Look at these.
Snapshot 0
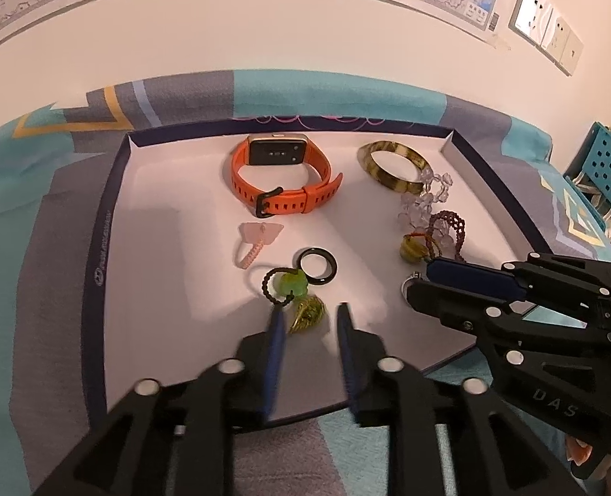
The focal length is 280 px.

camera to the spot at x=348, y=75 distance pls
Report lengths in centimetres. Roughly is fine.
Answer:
25 cm
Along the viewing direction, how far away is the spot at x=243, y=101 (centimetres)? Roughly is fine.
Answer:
22 cm
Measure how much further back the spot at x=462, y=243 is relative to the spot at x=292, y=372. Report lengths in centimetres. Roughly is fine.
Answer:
6 cm
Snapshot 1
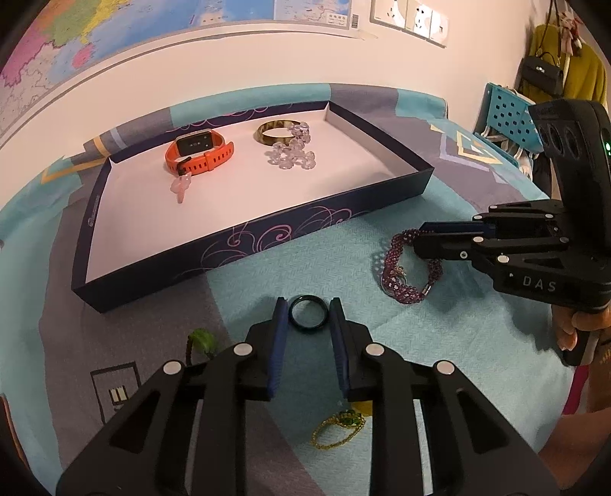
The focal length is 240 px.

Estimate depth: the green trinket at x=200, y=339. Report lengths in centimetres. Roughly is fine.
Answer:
10 cm
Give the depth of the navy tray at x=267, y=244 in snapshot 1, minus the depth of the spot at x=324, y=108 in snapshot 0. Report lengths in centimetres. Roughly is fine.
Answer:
-10 cm
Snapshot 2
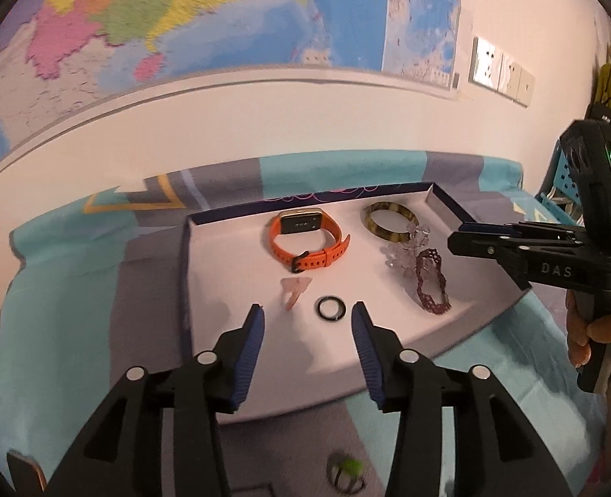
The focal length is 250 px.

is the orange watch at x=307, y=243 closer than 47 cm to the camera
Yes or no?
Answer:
Yes
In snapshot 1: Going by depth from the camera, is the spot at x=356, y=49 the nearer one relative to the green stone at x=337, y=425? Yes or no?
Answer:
No
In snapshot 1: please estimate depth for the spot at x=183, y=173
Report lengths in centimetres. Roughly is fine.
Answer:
19 cm
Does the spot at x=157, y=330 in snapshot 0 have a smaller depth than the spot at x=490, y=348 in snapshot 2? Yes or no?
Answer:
Yes
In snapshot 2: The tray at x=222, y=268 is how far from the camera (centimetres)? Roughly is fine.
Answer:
21 cm
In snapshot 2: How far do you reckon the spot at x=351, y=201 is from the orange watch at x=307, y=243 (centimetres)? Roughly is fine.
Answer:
7 cm
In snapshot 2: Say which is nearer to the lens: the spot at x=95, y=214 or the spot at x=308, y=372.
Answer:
The spot at x=308, y=372
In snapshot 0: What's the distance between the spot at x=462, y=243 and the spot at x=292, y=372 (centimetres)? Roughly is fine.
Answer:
14 cm
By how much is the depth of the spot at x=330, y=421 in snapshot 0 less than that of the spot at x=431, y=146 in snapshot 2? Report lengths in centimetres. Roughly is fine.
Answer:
24 cm
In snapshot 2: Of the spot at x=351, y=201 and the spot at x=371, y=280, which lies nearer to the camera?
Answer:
The spot at x=371, y=280
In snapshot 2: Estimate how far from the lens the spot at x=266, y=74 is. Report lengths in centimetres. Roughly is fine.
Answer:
23 cm
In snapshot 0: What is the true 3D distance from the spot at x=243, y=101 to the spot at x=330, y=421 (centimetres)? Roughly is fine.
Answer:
25 cm
